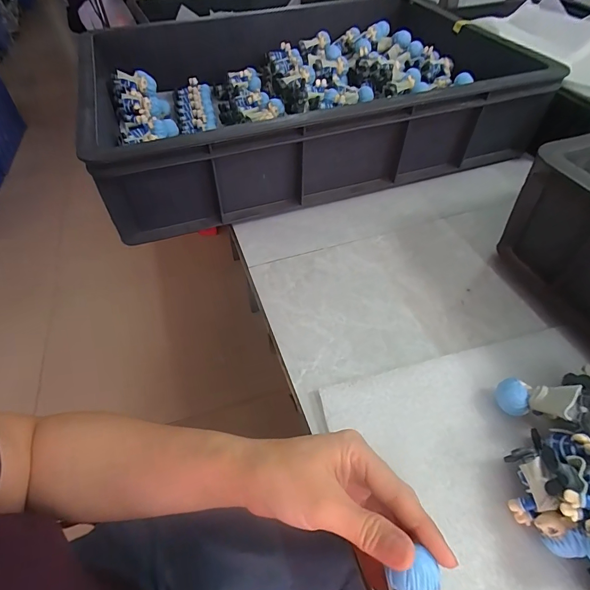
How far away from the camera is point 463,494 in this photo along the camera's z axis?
0.27 meters

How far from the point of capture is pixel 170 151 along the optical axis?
355 millimetres

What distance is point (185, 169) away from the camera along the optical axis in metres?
0.37

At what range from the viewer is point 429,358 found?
0.34m

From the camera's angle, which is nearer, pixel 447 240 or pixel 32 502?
pixel 32 502

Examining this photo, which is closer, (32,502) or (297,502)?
(297,502)

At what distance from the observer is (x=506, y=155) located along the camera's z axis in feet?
1.86

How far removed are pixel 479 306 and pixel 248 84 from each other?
1.687 ft

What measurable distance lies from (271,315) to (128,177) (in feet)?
0.65

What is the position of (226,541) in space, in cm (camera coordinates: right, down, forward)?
(-7.0, 25.2, 37.5)

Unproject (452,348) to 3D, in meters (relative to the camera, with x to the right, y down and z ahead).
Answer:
(0.146, 0.050, 0.349)

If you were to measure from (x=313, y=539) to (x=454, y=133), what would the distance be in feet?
1.67

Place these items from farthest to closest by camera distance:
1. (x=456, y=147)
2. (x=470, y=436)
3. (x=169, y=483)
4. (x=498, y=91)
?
(x=456, y=147)
(x=498, y=91)
(x=470, y=436)
(x=169, y=483)

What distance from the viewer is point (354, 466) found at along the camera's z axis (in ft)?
0.73

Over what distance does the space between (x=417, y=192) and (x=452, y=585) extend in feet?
1.42

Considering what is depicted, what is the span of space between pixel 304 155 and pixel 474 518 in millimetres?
369

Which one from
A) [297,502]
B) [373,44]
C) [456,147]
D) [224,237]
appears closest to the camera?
[297,502]

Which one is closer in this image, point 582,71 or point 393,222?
point 393,222

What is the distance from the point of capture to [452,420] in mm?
307

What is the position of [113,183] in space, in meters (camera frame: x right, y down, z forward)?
(-0.182, -0.112, 0.360)

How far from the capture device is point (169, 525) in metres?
0.38

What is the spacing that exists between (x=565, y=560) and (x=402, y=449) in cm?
11.4

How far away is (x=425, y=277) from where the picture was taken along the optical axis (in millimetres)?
417
